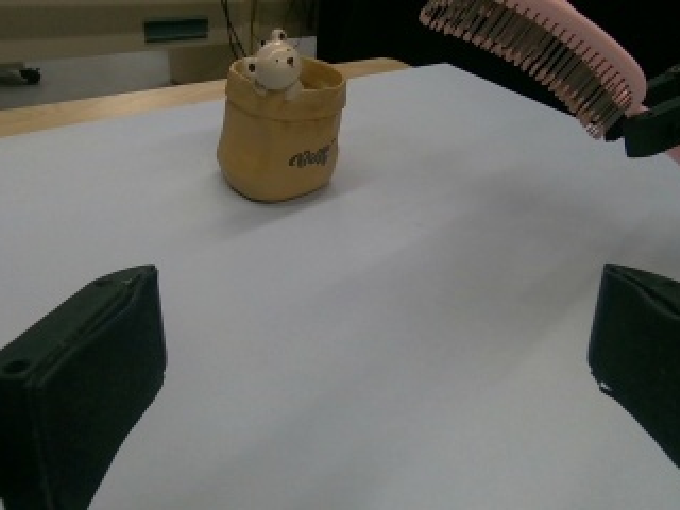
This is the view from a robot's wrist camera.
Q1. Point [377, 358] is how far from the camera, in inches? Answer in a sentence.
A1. It's roughly 8.9 inches from the lens.

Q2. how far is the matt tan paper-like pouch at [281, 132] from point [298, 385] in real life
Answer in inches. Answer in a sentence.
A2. That's roughly 6.1 inches.

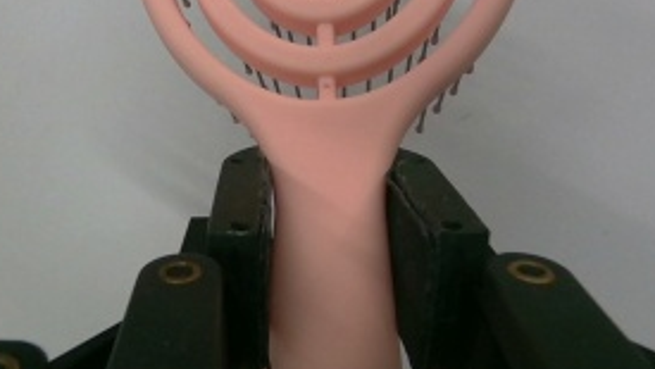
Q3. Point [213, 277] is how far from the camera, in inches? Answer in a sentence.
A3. It's roughly 2.7 inches from the lens.

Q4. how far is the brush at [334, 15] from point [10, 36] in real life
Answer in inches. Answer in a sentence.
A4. That's roughly 6.1 inches.

